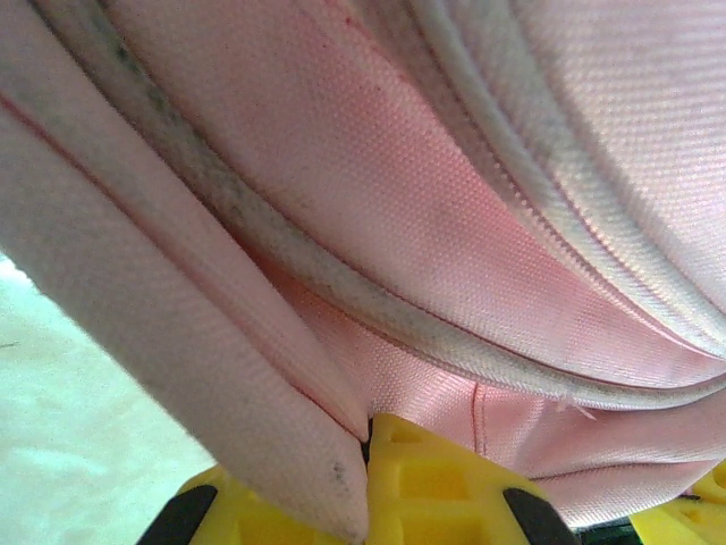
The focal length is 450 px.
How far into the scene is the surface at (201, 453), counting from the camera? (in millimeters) That's 171 mm.
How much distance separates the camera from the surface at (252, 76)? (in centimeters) About 7.2 cm from the camera.
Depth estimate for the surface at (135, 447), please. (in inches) That's 6.2 in.
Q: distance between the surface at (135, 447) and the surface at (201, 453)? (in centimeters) That's roughly 2.4 cm.
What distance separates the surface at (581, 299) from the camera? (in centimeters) Estimated at 9.9 cm.
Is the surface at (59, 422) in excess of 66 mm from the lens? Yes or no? Yes
